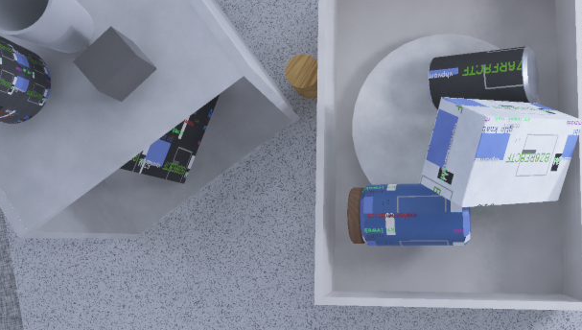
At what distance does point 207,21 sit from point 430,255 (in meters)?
0.42

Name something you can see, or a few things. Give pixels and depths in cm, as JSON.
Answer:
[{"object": "box", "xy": [499, 152], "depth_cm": 71.3}, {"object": "can", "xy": [484, 76], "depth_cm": 83.1}]

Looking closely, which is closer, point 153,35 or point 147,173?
point 153,35

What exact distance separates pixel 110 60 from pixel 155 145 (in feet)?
0.63

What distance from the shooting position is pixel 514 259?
891 millimetres

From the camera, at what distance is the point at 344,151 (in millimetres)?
943

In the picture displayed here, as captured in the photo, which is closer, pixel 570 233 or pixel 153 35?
pixel 153 35

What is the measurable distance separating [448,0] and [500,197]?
318 millimetres

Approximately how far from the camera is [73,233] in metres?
0.79

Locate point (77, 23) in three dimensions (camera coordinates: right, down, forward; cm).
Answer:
(-19.4, -12.8, 67.1)

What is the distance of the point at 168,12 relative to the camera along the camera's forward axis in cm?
70.0

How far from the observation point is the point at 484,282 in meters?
0.90

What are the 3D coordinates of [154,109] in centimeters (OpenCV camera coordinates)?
(-12.8, -5.2, 69.2)

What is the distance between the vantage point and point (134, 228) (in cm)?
96.7

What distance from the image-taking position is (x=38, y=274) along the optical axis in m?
1.00

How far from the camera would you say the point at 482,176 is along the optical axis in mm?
712

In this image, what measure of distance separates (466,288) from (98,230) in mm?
449
